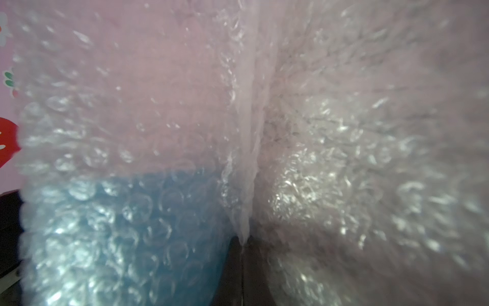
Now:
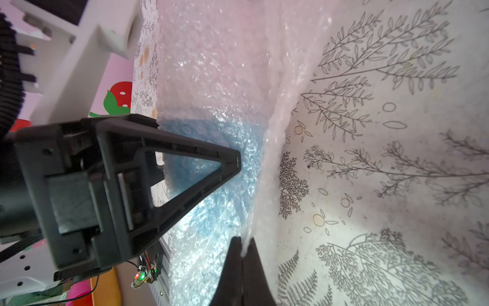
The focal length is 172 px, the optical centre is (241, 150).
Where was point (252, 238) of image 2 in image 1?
moved
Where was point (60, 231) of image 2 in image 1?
moved
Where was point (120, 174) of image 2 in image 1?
moved
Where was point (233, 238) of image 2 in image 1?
moved
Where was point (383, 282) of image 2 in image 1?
out of view
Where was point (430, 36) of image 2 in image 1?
out of view
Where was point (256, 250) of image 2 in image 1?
moved
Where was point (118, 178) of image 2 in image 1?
moved
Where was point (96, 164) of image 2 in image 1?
moved
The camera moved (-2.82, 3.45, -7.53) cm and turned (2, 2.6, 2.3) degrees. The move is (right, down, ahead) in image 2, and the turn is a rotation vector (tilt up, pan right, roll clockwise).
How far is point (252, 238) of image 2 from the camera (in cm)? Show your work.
Match in image 1: it moved, so can't triangulate
Depth by eye: about 9.2 cm
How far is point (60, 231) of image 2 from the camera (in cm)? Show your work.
Match in image 1: it moved, so can't triangulate
Depth by eye: about 7.6 cm
